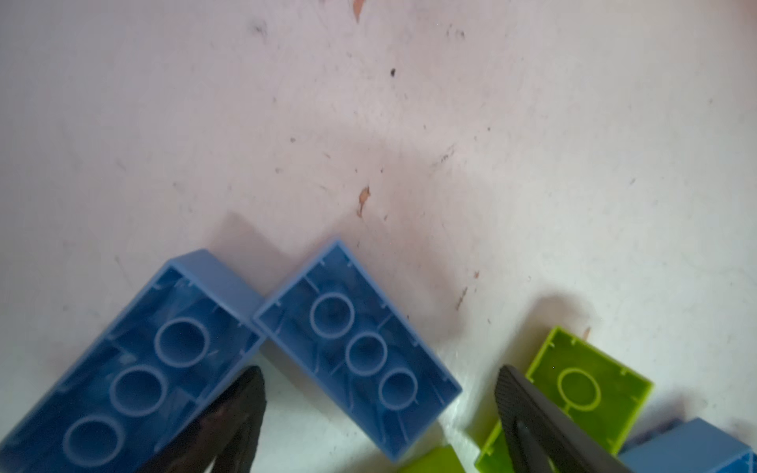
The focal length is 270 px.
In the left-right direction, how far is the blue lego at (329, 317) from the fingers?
Left: 1.5cm
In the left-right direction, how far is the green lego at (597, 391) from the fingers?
Right: 8.1cm
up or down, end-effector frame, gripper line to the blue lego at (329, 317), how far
Up: 2.8cm
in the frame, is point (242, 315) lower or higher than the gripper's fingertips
Higher
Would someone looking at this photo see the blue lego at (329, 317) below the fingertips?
No
